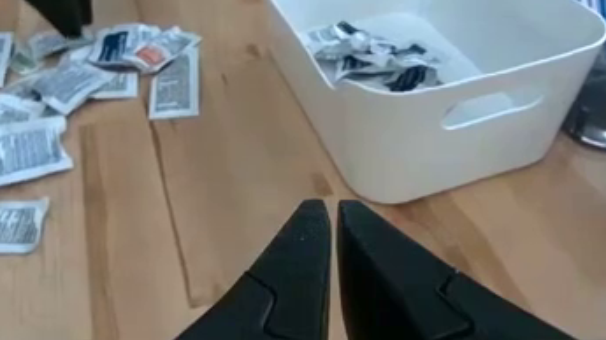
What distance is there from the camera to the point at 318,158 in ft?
1.100

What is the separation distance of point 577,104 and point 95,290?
0.272 m

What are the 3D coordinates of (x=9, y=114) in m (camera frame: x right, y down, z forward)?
(-0.190, -0.036, 0.365)

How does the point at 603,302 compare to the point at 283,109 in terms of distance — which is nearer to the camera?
the point at 603,302

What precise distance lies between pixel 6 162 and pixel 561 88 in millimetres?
303

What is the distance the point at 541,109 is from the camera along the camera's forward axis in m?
0.284

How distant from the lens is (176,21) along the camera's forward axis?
1.487 ft

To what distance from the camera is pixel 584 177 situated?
0.316 m

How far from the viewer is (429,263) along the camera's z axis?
0.080 m

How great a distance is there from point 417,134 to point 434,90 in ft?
0.083

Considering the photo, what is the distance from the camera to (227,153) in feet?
1.120

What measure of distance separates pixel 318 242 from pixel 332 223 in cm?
20.1

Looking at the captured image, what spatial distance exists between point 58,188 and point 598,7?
0.363m

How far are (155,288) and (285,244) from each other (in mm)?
205

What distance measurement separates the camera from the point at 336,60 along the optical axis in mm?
377

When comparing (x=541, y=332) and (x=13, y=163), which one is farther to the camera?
(x=13, y=163)

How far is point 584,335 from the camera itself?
251 millimetres

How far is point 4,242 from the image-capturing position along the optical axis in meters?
0.293

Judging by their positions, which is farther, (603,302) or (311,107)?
(311,107)

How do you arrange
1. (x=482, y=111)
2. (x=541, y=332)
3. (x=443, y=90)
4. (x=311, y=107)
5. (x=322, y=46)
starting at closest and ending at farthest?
(x=541, y=332), (x=443, y=90), (x=482, y=111), (x=311, y=107), (x=322, y=46)

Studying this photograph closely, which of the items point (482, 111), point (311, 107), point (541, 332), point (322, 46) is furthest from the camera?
point (322, 46)

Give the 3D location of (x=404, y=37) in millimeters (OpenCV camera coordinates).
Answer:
(74, -96, 415)

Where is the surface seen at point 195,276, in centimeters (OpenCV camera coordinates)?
(-5.2, 5.1, 27.9)
